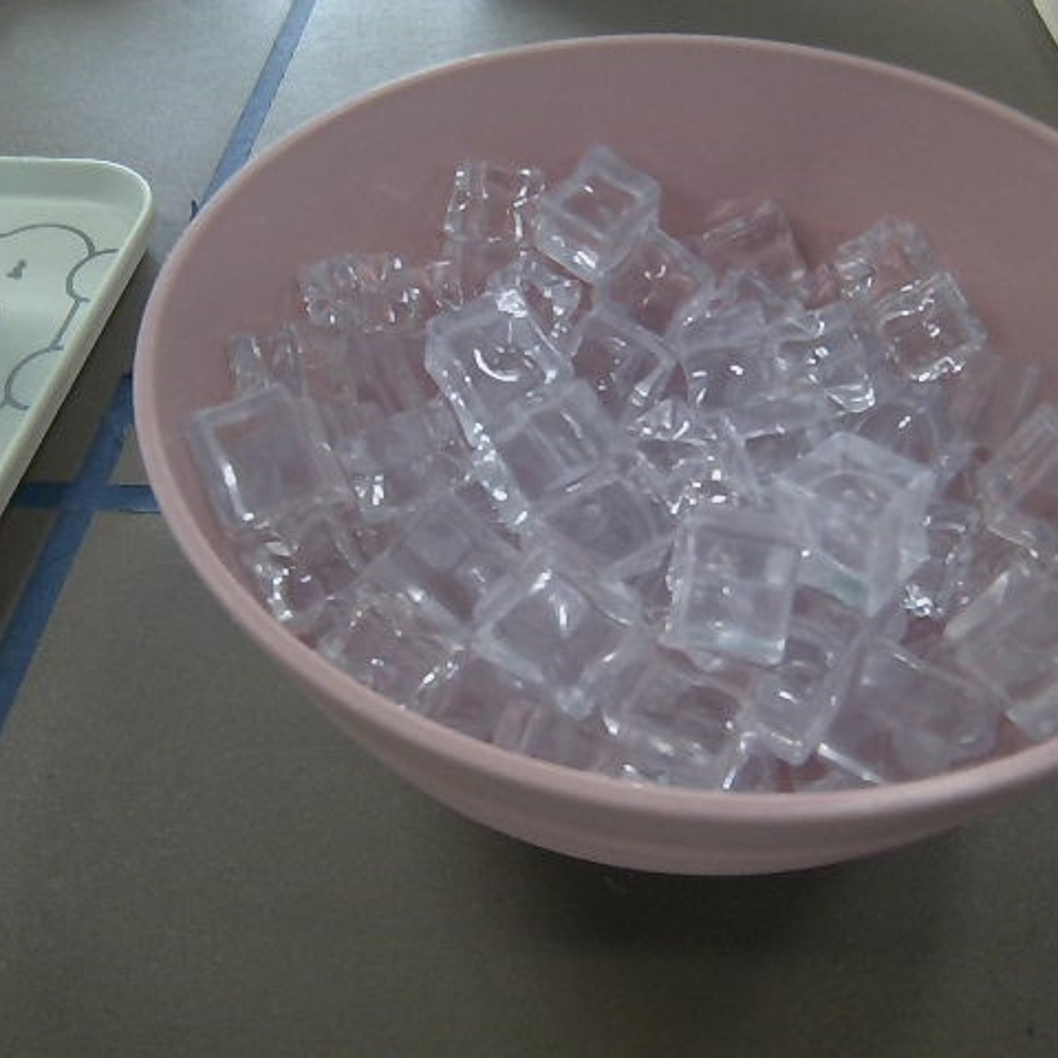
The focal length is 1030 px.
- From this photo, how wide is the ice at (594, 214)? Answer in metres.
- ~0.031 m
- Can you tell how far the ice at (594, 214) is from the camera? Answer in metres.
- ~0.252 m
